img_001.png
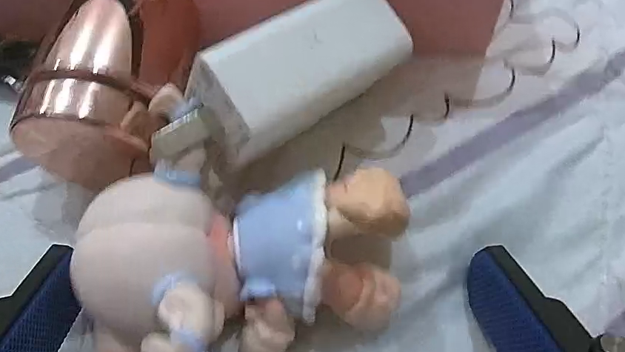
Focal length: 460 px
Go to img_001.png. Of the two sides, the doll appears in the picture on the left.
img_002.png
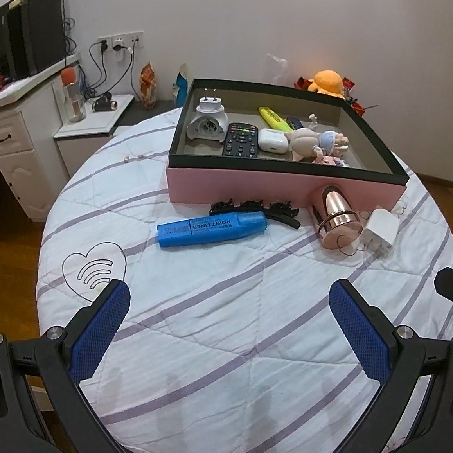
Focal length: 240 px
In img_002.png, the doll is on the right.
